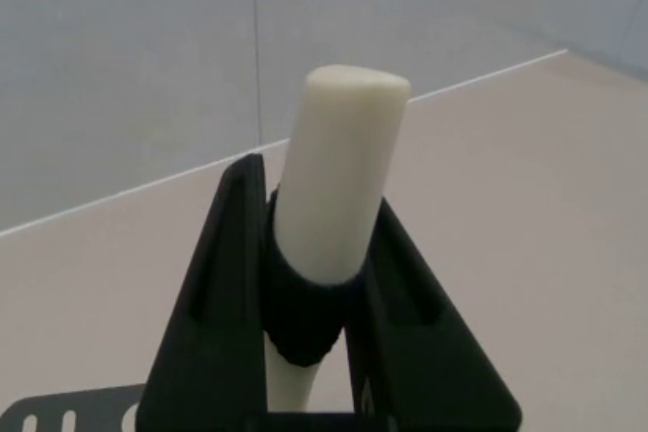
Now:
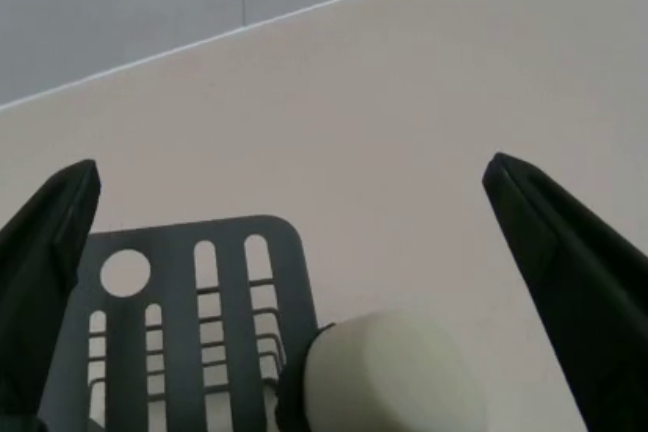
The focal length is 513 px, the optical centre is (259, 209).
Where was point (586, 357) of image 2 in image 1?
on the gripper
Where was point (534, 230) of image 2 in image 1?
on the gripper
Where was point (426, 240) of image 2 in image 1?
hidden
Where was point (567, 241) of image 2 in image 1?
on the gripper
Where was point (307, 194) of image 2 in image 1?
hidden
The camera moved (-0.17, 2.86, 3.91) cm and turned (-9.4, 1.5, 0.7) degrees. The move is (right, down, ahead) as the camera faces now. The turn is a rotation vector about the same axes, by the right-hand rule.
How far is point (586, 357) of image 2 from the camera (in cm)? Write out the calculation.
Match in image 1: it moves with the camera, so can't triangulate
Estimated depth ≈ 9.2 cm
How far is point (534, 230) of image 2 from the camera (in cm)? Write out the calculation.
Match in image 1: it moves with the camera, so can't triangulate
Estimated depth ≈ 10.9 cm
